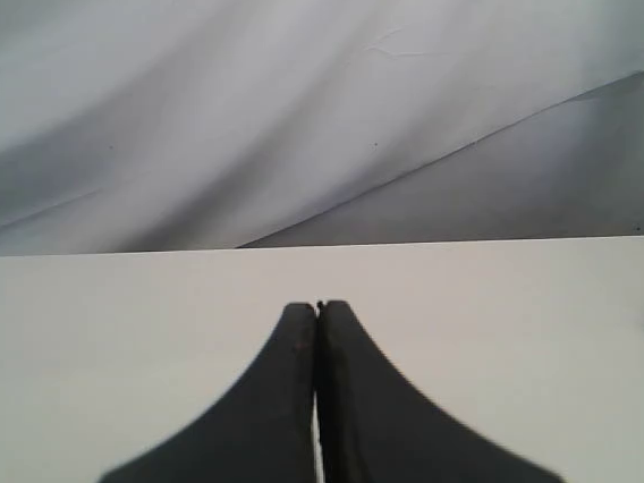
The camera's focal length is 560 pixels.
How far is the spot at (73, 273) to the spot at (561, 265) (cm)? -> 56.5cm
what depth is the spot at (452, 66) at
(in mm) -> 885mm
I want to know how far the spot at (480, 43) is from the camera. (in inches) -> 34.2in
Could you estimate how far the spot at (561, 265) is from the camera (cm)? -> 66.3cm
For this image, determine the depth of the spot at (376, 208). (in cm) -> 100.1cm
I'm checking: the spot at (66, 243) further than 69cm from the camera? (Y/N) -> Y
